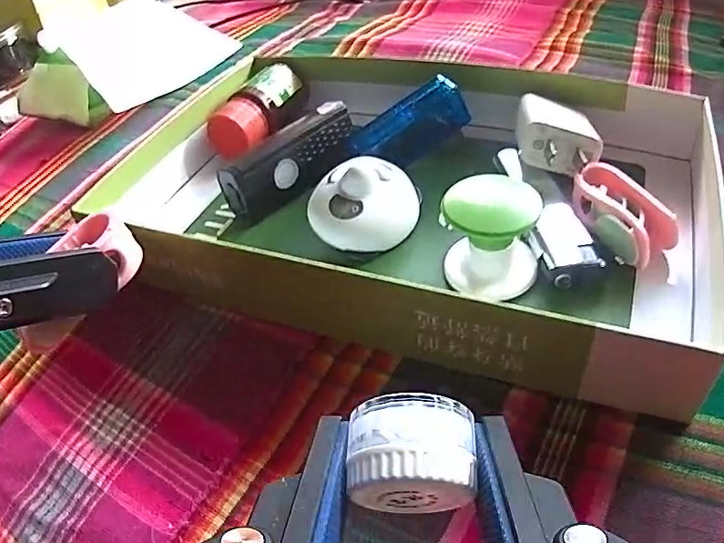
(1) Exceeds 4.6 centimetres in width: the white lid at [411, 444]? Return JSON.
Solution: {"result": false}
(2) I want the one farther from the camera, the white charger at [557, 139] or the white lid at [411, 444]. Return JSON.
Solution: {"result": "white charger"}
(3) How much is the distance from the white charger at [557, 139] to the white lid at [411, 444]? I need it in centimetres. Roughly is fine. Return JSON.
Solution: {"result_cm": 15}
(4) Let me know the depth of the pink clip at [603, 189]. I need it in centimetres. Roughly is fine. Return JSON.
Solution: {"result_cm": 21}
